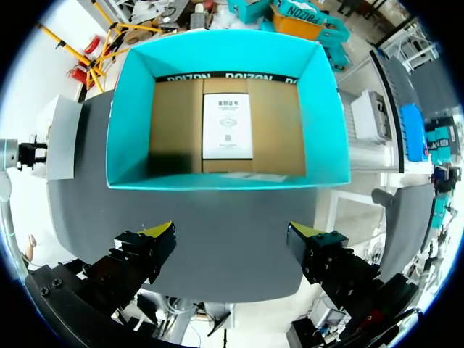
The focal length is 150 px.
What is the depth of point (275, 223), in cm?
35.2
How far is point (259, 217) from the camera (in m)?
0.350
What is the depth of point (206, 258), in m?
0.349
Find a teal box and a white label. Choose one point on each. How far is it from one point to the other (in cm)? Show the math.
Teal box: at (162, 58), depth: about 24.6 cm
White label: at (228, 141), depth: about 34.6 cm
Gap in the image plane: about 23.5 cm
Depth gap = 34.6 - 24.6 = 10.0 cm
Straight-line distance = sqrt(gap in the image plane^2 + depth gap^2) = sqrt(23.5^2 + 10.0^2) = 25.5 cm
